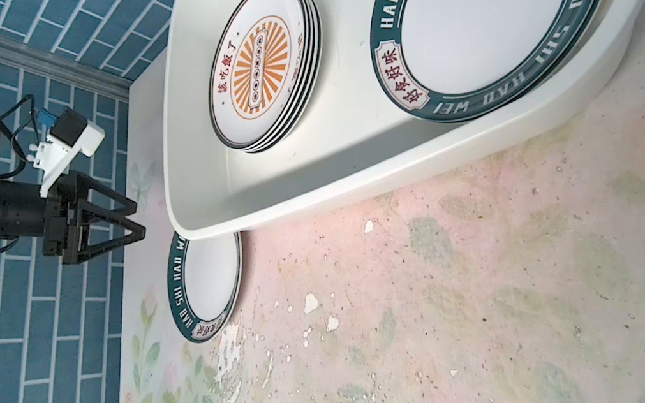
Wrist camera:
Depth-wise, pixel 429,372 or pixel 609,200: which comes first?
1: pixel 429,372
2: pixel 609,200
2
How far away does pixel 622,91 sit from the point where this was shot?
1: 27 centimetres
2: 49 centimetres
1
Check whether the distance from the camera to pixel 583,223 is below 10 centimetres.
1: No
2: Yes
1
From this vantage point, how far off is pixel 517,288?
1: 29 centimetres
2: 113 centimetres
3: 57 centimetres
1
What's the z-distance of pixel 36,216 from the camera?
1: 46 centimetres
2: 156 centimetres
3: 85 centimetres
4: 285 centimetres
1
